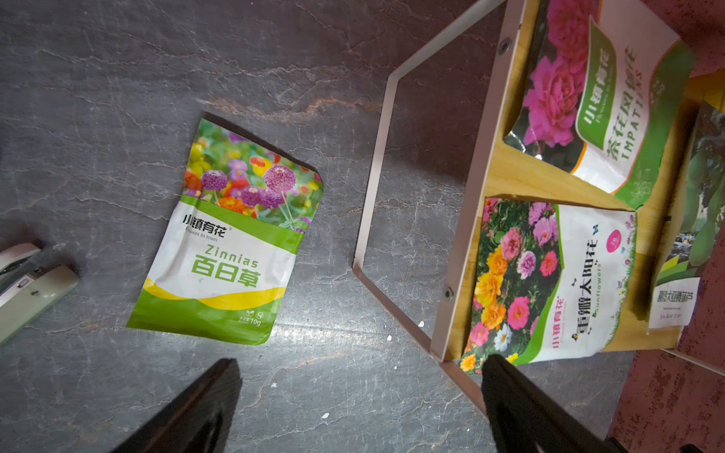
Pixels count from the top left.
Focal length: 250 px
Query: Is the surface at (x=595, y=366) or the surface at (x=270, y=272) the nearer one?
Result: The surface at (x=270, y=272)
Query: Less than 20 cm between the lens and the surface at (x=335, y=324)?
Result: No
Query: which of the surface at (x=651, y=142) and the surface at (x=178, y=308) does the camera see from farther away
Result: The surface at (x=178, y=308)
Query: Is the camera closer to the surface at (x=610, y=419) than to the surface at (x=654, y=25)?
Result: No
